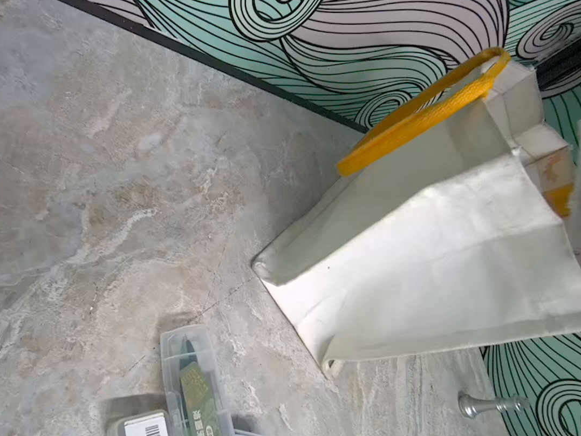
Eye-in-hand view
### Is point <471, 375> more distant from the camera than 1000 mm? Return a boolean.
false

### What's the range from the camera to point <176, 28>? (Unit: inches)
Relative to the camera, point <176, 28> sits at a depth of 17.8 in.

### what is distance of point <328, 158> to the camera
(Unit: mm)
Point <328, 158> lies at roughly 567 mm from the camera.

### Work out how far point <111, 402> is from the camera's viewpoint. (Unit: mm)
Measured from the camera, point <111, 402> is 233 mm away.

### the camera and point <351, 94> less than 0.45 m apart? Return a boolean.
false

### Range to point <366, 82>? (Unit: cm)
The distance between the lens and point <366, 82> is 64.3 cm.

